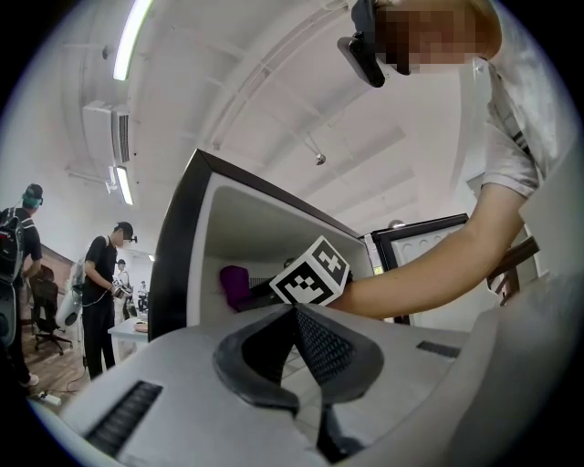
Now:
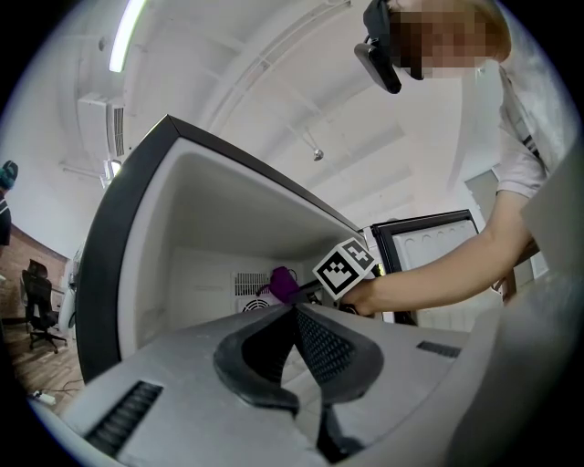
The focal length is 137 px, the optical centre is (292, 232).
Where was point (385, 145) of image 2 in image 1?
[386, 147]
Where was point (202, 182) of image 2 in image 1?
[230, 208]
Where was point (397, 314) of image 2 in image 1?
[396, 313]
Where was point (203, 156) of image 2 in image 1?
[233, 188]
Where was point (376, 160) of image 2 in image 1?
[377, 162]
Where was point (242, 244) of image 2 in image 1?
[255, 253]
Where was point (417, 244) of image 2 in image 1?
[414, 249]
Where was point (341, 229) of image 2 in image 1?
[342, 237]
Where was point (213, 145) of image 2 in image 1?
[238, 178]
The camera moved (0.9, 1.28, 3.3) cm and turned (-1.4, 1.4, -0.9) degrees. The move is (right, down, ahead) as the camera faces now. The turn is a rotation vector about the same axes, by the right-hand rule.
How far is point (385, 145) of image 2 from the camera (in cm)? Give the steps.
In image 1: (386, 147)
Lens distortion: too large to triangulate
Depth ≈ 240.9 cm
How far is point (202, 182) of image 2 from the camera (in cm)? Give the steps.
In image 1: (230, 208)
Lens distortion: too large to triangulate
Depth ≈ 10.4 cm
